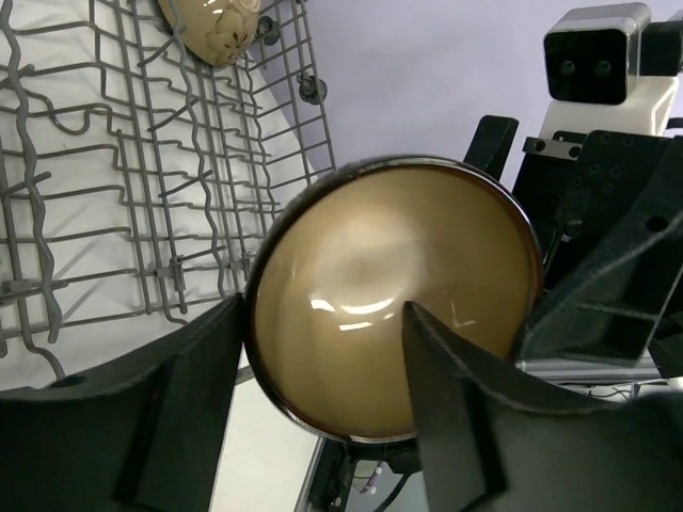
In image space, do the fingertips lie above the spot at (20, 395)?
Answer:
Yes.
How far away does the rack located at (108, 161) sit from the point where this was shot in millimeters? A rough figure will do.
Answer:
325 mm.
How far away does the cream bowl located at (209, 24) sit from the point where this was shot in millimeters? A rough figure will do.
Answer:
384 mm.
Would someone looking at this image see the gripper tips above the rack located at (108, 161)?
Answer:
No.
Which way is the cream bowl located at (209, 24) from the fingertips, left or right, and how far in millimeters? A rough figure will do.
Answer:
120 mm to the left.
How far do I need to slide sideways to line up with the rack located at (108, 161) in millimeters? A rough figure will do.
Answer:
178 mm to the left.
